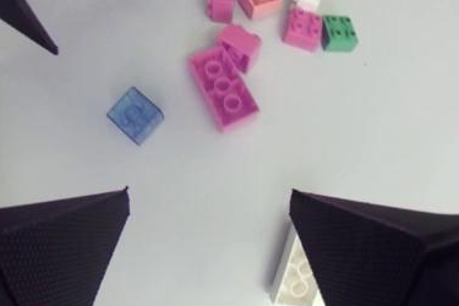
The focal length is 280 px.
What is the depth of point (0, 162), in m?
0.213
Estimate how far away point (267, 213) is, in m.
0.205
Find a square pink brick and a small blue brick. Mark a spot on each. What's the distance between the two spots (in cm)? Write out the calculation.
Square pink brick: at (228, 97), depth: about 21.0 cm
Small blue brick: at (135, 114), depth: about 20.4 cm
Gap across the image: about 7.1 cm
Depth gap = 21.0 - 20.4 = 0.6 cm
Straight-line distance = sqrt(gap across the image^2 + depth gap^2) = sqrt(7.1^2 + 0.6^2) = 7.1 cm
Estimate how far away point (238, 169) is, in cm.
21.5
